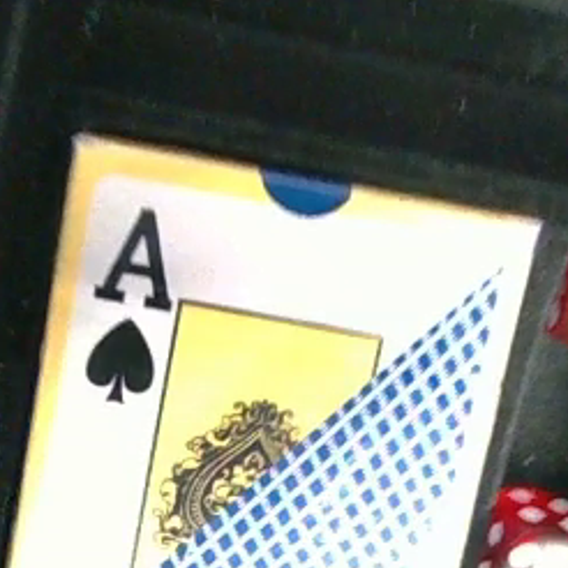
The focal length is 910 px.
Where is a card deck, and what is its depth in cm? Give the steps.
Position in the image: (236, 303)
Opposite edges: (31, 434), (467, 513)
Size in the image = sqrt((467 - 31)^2 + (513 - 434)^2) = 443 px
Actual size: about 6.3 cm
Distance from the camera = focal length * actual size / size in the image = 910 * 6.3 / 443 = 12.9 cm
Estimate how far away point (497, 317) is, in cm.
12.7
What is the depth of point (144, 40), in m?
0.137
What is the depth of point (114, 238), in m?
0.125
